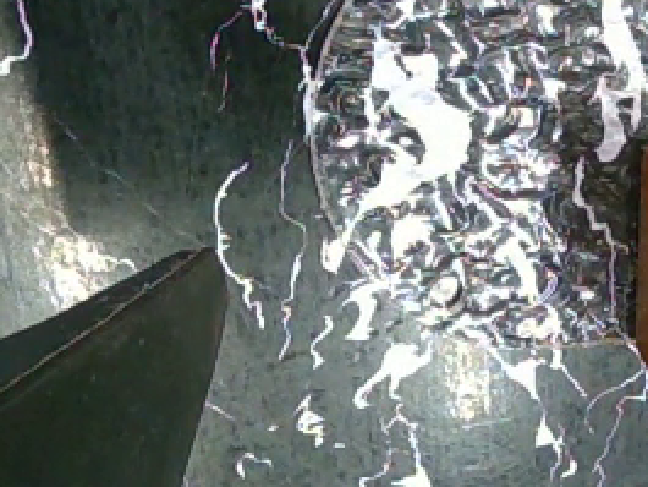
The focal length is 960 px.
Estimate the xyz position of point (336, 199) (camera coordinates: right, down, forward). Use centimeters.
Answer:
(0.4, -1.1, 22.8)

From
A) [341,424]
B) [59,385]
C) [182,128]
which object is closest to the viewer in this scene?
[59,385]

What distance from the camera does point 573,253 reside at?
242 millimetres

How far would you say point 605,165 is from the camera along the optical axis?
236 mm

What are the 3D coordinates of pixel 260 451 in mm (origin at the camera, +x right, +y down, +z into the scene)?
(-14, 50, 246)

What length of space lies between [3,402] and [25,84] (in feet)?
0.43

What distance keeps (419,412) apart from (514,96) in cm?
8.5

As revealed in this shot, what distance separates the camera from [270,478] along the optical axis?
24.9cm

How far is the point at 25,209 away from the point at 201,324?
0.287ft

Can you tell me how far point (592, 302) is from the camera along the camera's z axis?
0.25 metres

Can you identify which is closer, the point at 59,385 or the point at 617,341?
the point at 59,385

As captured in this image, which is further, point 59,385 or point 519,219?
point 519,219

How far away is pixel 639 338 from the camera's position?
0.25 meters

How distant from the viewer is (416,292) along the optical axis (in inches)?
9.39

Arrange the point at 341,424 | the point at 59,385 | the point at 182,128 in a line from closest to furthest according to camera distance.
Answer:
the point at 59,385 → the point at 182,128 → the point at 341,424

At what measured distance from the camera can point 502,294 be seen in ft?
0.80

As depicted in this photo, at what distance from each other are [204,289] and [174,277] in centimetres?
1.2

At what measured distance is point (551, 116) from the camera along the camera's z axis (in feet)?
0.75

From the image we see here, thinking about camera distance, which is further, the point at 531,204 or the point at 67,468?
the point at 531,204

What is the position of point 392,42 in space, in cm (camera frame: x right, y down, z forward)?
(1.6, -4.6, 21.9)

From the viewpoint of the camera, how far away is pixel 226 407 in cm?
24.1

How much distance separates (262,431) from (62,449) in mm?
142

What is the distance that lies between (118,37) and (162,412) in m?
0.10
